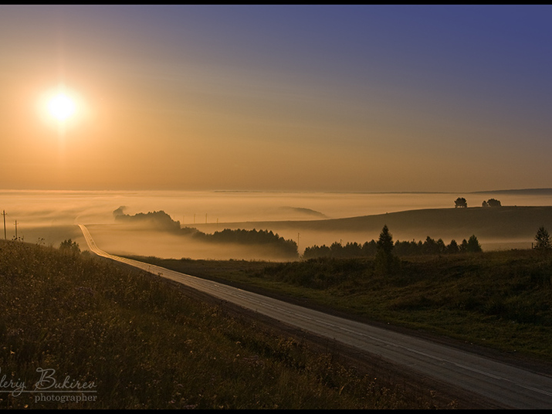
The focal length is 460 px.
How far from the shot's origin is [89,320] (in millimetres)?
9756

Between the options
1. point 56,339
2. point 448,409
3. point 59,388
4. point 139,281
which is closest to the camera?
point 59,388

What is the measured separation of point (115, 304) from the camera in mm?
12106

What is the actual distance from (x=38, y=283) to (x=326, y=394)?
7.98m

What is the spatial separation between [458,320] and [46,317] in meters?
20.4

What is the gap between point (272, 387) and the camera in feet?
28.1

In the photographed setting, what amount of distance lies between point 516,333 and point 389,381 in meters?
10.7

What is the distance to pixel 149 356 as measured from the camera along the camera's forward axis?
8.46 metres

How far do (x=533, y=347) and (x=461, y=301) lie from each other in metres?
8.41

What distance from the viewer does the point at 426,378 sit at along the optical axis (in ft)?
45.0

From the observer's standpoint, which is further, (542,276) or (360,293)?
(360,293)

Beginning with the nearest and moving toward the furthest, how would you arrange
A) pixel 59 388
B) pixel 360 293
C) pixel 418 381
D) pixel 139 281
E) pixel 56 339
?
pixel 59 388 < pixel 56 339 < pixel 418 381 < pixel 139 281 < pixel 360 293

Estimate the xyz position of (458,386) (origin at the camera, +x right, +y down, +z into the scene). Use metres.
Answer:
(5.21, 5.13, 12.86)

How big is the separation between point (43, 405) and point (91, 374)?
0.95 m

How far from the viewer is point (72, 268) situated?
16233mm

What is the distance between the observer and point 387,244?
139 feet

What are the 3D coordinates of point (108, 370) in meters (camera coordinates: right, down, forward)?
(-2.70, 2.64, 7.53)

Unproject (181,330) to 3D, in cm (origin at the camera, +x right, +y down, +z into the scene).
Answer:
(-232, 305, 1146)

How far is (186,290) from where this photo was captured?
33.1m

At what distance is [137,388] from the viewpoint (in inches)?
285

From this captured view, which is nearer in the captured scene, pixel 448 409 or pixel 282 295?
pixel 448 409

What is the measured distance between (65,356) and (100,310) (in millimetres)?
3364
